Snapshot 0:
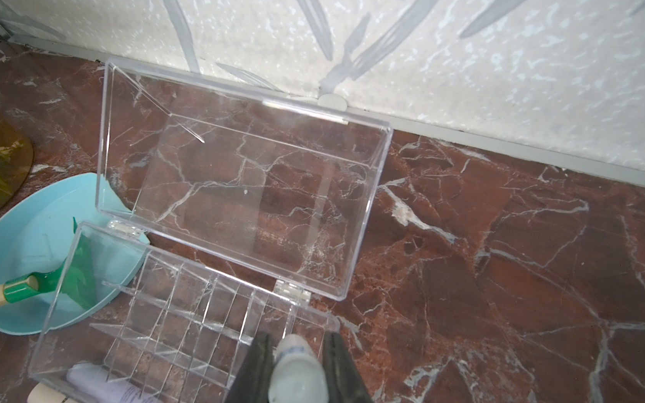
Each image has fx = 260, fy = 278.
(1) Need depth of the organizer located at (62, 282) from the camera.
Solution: Approx. 21.4cm
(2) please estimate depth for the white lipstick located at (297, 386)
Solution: Approx. 8.0cm
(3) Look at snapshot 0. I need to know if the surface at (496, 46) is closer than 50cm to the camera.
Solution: Yes
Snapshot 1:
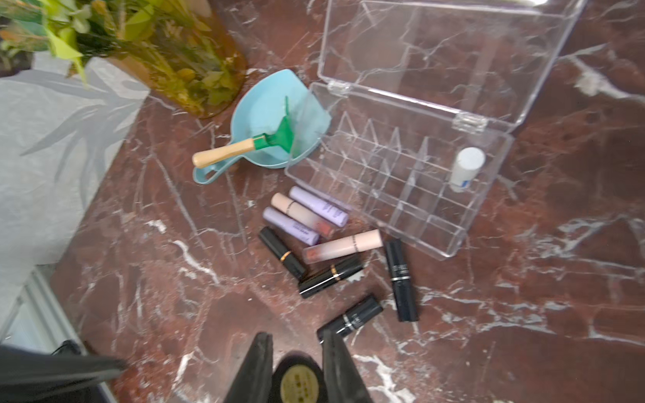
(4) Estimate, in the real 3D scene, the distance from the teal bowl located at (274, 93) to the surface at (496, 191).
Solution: Approx. 31.6cm
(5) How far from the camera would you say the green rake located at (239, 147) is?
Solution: Approx. 35.6cm
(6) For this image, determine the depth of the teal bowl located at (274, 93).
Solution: Approx. 40.3cm
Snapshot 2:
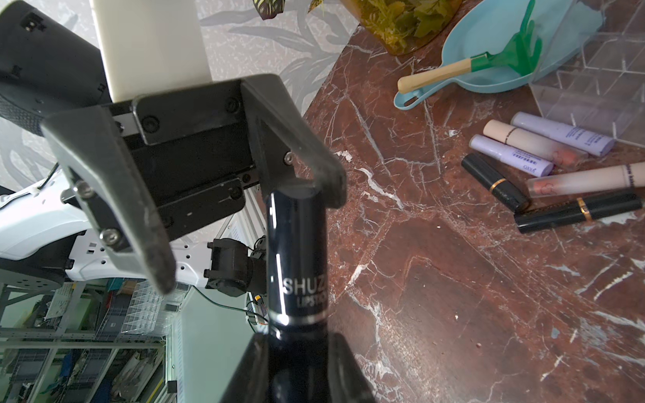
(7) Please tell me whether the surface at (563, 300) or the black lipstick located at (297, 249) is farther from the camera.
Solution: The surface at (563, 300)
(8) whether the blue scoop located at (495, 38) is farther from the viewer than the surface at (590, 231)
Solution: Yes
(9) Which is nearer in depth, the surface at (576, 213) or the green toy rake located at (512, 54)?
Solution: The surface at (576, 213)
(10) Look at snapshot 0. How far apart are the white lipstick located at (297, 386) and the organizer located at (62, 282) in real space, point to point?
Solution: Approx. 26.4cm
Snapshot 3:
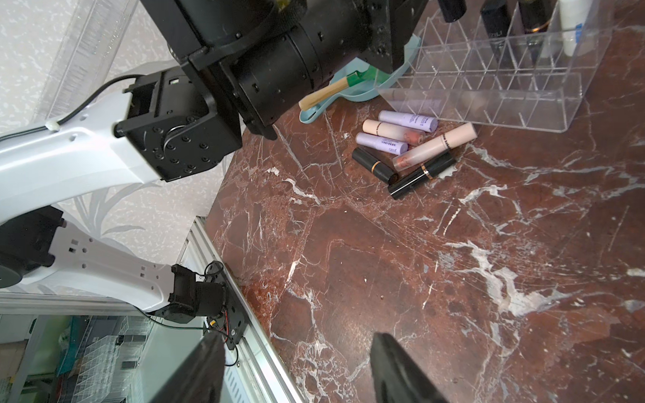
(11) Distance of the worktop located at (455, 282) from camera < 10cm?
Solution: No
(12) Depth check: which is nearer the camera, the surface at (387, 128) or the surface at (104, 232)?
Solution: The surface at (387, 128)
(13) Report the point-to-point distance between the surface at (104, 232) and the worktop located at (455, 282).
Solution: Approx. 80.5cm
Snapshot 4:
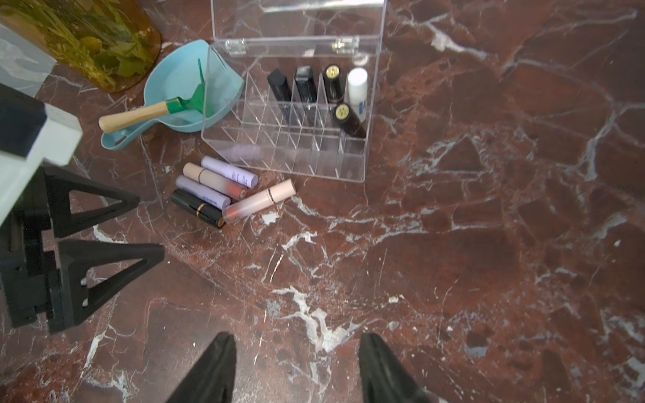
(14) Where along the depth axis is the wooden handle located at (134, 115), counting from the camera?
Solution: Approx. 32.6cm
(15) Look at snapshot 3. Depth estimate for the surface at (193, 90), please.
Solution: Approx. 18.8cm
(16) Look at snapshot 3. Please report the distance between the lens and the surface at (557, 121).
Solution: Approx. 26.8cm
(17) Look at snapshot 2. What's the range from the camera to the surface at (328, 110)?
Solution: Approx. 59.6cm
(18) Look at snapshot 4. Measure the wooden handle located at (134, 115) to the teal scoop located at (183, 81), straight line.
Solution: Approx. 9.6cm
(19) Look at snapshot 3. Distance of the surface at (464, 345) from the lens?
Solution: Approx. 27.0cm
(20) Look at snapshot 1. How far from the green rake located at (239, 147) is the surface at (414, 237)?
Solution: Approx. 24.9cm
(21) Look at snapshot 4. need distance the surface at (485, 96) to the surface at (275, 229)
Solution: Approx. 27.9cm
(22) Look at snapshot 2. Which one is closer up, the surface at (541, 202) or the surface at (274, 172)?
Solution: The surface at (274, 172)
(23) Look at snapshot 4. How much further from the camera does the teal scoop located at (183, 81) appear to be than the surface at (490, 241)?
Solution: Approx. 10.9cm
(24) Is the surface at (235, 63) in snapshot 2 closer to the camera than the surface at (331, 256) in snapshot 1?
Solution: No
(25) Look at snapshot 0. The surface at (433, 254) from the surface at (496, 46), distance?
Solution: Approx. 20.0cm
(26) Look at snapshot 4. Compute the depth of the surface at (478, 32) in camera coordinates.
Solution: Approx. 33.5cm
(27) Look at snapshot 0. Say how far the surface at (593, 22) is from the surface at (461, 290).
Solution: Approx. 23.9cm
